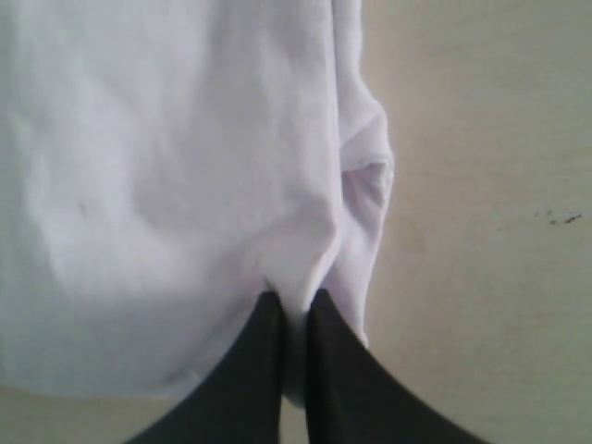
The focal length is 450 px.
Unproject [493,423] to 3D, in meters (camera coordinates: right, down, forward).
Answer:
(0.057, 0.062, 0.131)

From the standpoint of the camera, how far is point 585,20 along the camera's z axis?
0.116 m

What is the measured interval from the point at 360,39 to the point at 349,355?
0.273 feet

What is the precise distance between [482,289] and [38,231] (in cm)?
13.4

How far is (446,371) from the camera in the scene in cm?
13.2

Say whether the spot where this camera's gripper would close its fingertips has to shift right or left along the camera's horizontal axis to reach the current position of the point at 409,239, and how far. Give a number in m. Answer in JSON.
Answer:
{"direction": "right", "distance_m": 0.031}

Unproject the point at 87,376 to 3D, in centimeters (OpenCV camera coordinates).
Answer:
(-6.9, 5.7, 15.3)

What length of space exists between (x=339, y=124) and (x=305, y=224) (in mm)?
29

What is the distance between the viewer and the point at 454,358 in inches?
5.17

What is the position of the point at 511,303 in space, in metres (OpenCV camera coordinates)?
(0.060, 0.028, 0.127)

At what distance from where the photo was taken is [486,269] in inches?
5.01

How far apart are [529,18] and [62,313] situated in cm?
16.1

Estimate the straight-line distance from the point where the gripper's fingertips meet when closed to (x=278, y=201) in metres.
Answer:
0.036

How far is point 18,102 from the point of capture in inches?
5.48

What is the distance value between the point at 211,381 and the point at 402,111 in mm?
87

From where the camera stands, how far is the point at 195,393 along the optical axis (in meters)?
0.073

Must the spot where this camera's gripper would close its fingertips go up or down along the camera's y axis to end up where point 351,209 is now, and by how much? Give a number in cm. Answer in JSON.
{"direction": "up", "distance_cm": 3.2}

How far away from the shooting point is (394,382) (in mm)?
76

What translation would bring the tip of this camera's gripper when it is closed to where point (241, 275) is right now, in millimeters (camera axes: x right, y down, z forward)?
(-17, -13, 14)

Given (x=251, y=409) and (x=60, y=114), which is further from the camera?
(x=60, y=114)

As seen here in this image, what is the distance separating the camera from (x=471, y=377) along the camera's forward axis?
131 millimetres

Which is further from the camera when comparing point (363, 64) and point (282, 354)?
point (363, 64)

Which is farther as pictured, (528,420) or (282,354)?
(528,420)

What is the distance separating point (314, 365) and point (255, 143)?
64mm

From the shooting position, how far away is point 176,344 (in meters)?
0.142
